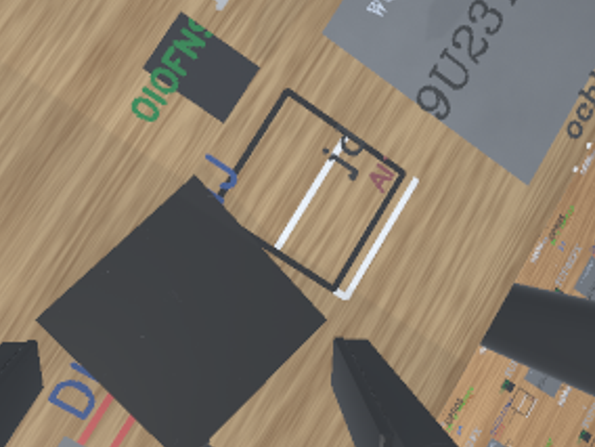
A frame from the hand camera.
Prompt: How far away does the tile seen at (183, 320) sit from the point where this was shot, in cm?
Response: 18.9 cm

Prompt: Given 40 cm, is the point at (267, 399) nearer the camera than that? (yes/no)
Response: Yes

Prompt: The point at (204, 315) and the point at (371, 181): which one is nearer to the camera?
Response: The point at (204, 315)

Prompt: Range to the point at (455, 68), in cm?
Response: 24.0 cm

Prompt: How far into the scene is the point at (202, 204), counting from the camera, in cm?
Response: 19.0 cm

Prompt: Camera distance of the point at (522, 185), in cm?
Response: 25.7 cm

